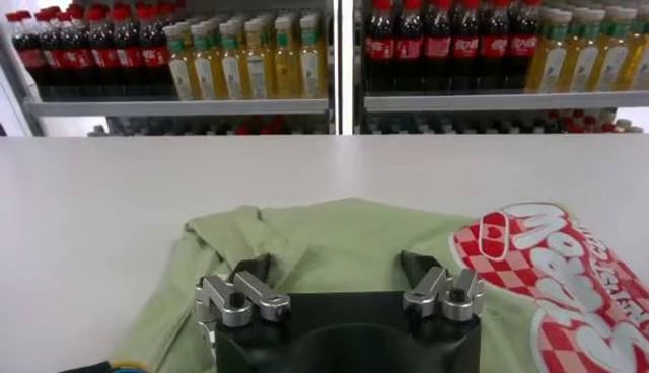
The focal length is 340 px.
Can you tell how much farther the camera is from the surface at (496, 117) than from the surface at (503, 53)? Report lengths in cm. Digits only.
28.0
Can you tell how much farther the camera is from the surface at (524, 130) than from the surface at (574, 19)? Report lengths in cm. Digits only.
23.8
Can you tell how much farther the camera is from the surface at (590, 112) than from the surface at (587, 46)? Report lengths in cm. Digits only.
22.5
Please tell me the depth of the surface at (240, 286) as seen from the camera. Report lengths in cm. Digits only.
18.6
